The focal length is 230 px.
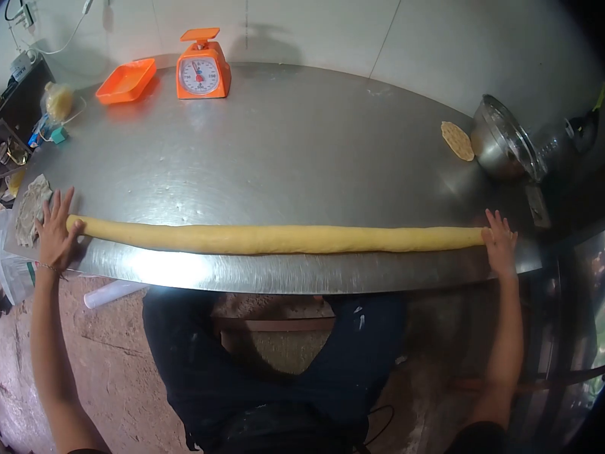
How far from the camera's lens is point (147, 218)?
1.098 ft

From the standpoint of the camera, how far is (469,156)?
0.55 meters

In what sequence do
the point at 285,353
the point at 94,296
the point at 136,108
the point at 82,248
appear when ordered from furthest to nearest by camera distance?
the point at 94,296, the point at 285,353, the point at 136,108, the point at 82,248

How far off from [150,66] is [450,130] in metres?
0.88

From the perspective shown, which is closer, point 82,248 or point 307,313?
point 82,248

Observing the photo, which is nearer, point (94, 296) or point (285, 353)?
point (285, 353)

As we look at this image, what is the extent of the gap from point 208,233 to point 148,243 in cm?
10.3

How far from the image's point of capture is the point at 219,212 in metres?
0.36

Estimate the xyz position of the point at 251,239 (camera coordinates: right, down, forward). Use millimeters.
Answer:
(-72, 18, 326)

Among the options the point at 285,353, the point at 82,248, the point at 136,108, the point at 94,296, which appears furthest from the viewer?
the point at 94,296

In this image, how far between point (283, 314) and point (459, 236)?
866mm

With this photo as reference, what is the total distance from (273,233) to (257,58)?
510 millimetres

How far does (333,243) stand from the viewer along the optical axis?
0.35 metres

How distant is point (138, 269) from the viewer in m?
0.31

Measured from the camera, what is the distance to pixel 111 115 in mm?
399

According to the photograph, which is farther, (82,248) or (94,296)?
(94,296)

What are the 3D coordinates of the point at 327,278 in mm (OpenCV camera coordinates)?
(40, 81, 365)

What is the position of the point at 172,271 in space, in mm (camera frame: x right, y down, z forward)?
(-202, 71, 318)

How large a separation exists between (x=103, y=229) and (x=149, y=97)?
37.9 cm

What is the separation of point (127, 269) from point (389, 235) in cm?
44.2

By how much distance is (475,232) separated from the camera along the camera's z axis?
412 millimetres

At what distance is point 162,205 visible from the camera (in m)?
0.35

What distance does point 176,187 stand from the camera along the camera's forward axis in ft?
1.19
